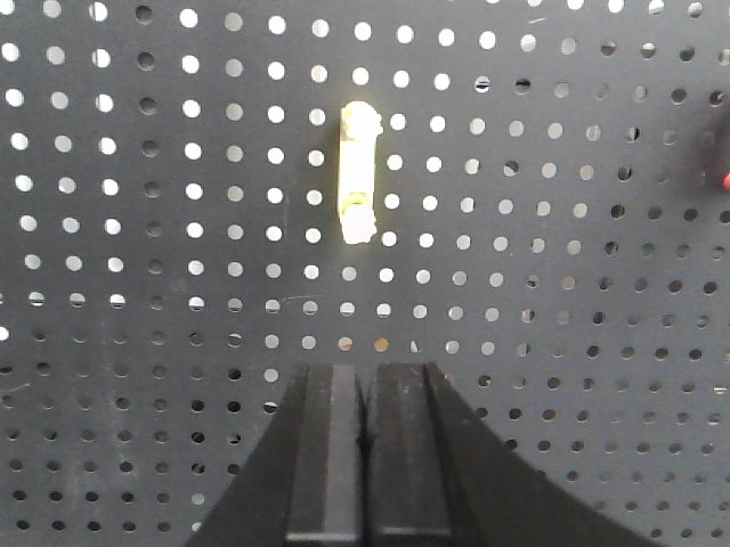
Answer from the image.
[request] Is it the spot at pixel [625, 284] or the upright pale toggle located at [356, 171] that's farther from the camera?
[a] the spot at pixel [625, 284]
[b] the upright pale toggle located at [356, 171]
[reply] [a]
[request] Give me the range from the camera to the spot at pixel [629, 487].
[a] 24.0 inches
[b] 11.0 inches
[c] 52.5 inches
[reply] [b]
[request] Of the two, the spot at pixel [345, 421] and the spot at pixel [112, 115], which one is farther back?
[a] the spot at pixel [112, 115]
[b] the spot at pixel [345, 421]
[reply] [a]
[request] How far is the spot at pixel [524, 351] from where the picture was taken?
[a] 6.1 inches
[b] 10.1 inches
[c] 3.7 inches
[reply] [b]
